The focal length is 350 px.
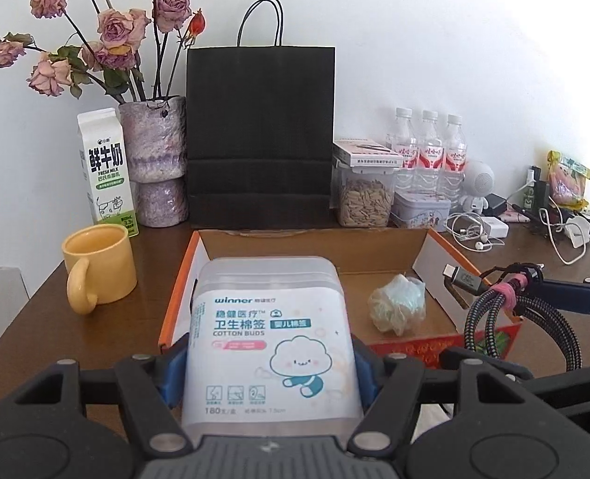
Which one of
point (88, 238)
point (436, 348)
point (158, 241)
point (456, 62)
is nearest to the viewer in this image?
point (436, 348)

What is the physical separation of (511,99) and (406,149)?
1.112 feet

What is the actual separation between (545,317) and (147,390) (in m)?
0.219

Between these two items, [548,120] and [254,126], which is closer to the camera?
[254,126]

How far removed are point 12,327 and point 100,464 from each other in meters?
0.445

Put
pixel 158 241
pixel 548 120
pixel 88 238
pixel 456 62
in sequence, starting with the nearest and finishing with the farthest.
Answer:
pixel 88 238, pixel 158 241, pixel 456 62, pixel 548 120

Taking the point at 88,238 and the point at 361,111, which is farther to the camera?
the point at 361,111

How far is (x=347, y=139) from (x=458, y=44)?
35.0cm

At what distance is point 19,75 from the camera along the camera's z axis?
55.2 centimetres

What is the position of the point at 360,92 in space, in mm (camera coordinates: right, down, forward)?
(137, -300, 660)

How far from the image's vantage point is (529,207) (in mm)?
745

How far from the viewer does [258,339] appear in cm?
11.5

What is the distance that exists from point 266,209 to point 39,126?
568 mm

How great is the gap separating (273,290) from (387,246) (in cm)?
37.8

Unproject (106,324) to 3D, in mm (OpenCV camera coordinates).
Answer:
(-225, 101, 364)

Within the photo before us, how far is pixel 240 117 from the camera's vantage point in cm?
56.3

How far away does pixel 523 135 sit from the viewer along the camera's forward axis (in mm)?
715

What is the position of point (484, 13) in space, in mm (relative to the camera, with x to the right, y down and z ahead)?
(446, -523, 591)

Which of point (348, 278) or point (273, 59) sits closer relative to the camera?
point (348, 278)

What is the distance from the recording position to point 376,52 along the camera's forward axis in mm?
626

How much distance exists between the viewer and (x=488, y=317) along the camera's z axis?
18.0cm

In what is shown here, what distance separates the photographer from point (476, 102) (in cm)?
67.9

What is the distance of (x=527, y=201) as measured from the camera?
2.455 feet
